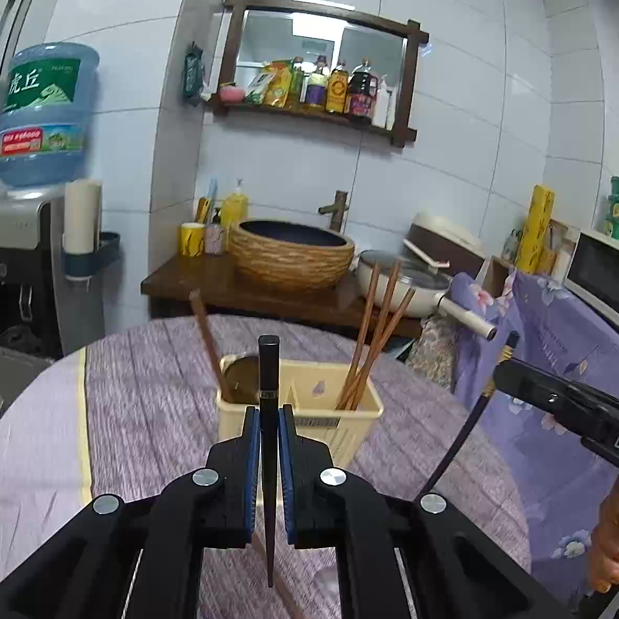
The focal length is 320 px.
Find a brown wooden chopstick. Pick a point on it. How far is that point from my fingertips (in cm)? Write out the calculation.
Where the fingertips would meet: at (268, 417), depth ≈ 13.1 cm
Brown wooden chopstick: at (374, 275), depth ≈ 30.9 cm
Ahead = object depth - fingertip depth = 30.9 - 13.1 = 17.8 cm
Right of the fingertips ≈ 10.6 cm
Down from the fingertips ≈ -9.3 cm
Distance = sqrt(ahead^2 + right^2 + down^2) = sqrt(17.8^2 + 10.6^2 + (-9.3)^2) = 22.7 cm
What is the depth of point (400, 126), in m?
0.915
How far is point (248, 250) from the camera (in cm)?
84.1
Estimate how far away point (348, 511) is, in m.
0.066
